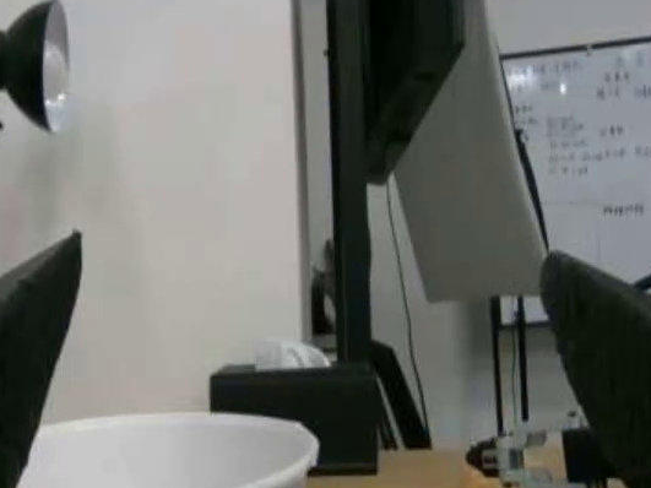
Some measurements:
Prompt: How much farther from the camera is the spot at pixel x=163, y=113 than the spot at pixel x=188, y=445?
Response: 40.5 centimetres.

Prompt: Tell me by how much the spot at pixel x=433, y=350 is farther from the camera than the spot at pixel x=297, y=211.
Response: 213.2 centimetres.

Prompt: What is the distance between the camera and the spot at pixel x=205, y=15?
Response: 86.4 centimetres.

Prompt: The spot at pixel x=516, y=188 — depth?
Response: 176.8 centimetres.

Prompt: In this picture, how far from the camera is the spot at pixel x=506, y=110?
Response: 173.4 centimetres.

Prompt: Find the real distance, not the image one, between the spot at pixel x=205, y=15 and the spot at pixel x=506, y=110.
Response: 110.1 centimetres.

